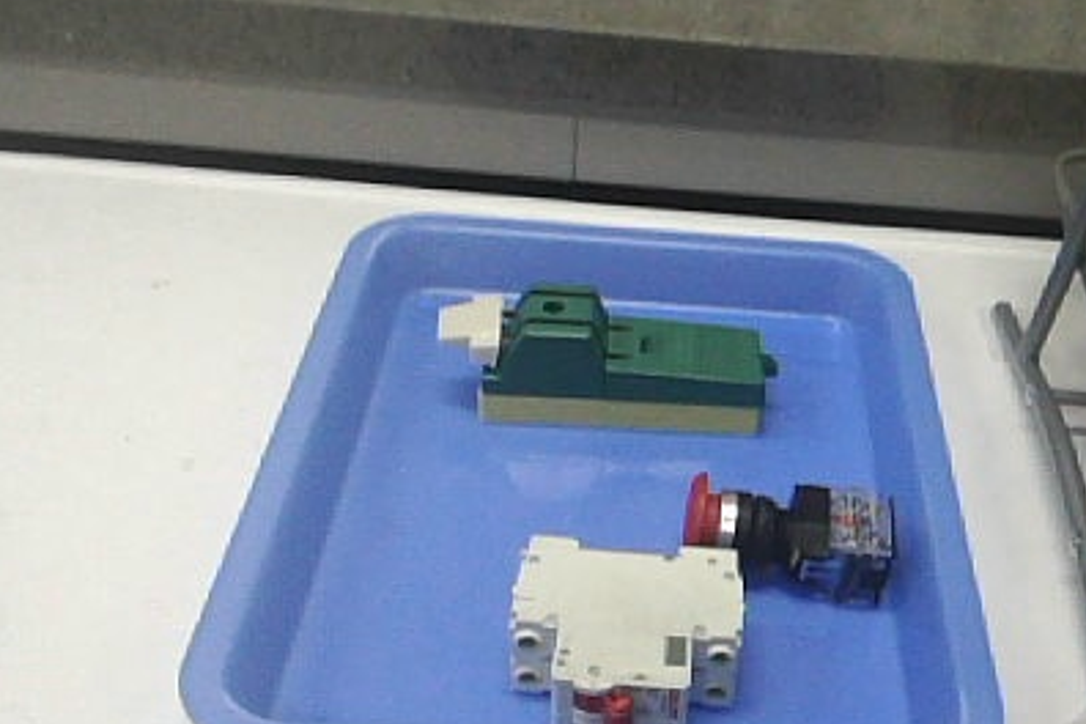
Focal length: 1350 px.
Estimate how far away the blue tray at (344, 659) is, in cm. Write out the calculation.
True size ≈ 25.3 cm
Edge pixels: (244, 509), (966, 551)
Size in pixels = √((966 - 244)² + (551 - 509)²) = 723 px
Depth = focal length × true size / size in pixels = 1350 × 25.3 / 723 = 47.2 cm
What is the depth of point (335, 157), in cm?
69.4
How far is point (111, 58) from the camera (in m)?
0.66
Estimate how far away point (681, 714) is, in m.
0.42
